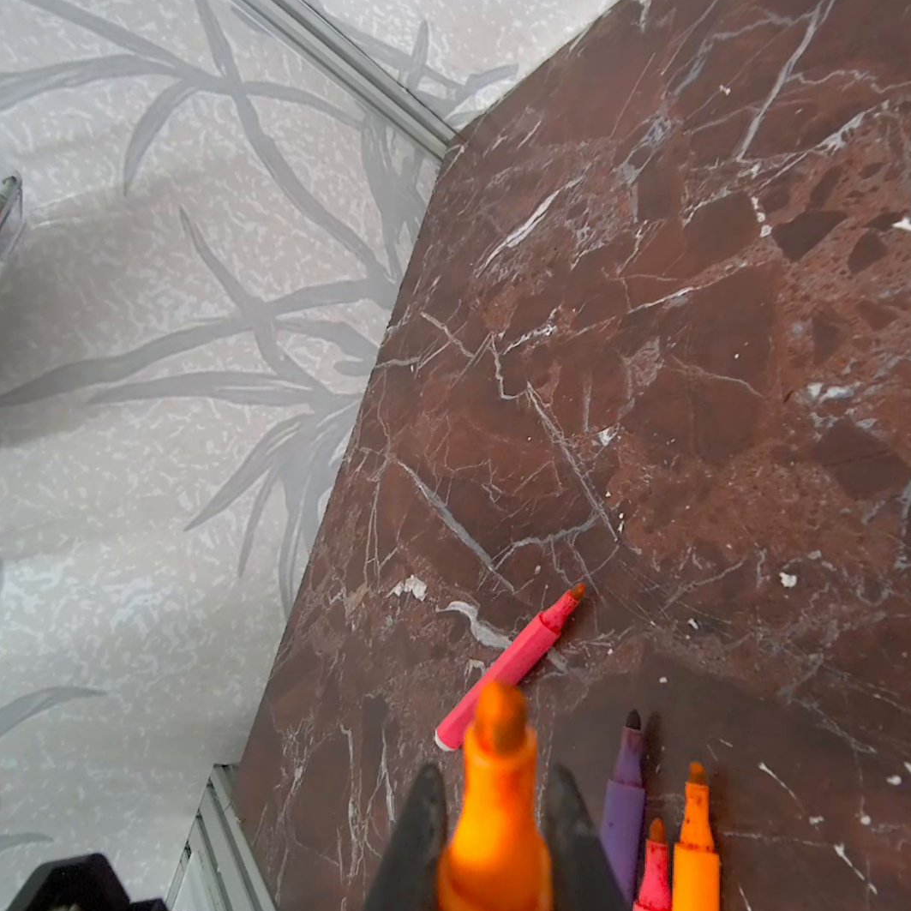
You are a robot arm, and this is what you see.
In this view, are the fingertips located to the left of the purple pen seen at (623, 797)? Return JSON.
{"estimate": true}
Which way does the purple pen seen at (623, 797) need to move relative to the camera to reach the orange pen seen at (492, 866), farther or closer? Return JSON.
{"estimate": "closer"}
